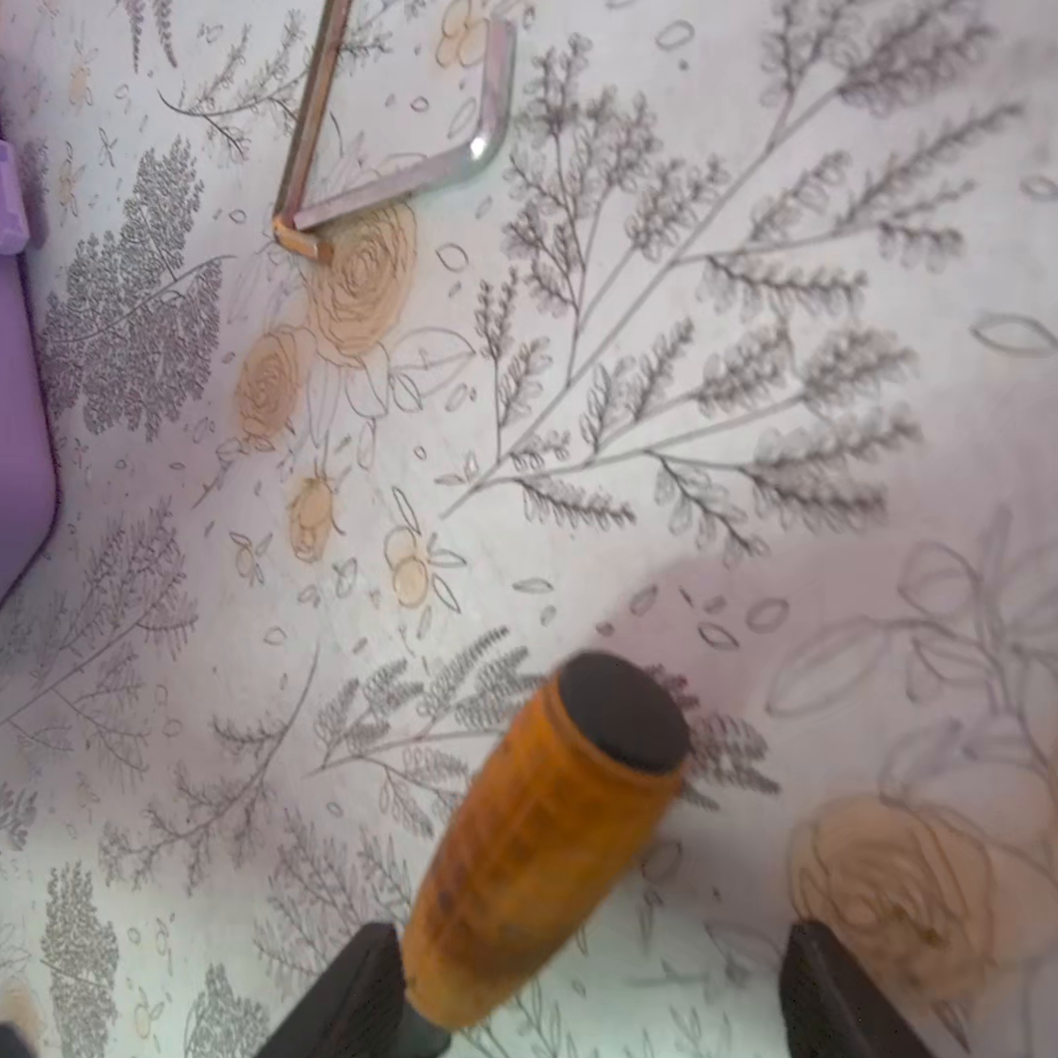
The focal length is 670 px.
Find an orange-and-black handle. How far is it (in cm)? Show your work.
Pixel: (578, 781)
Edges: (464, 799), (606, 892)
Size in the image = √((606 − 464)² + (892 − 799)²) = 170 px
Actual size ≈ 2.4 cm
Distance = focal length × actual size ÷ size in the image = 670 × 2.4 ÷ 170 = 9.5 cm
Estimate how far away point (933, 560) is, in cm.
9.1
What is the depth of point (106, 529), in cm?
22.5
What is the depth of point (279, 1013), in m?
0.164
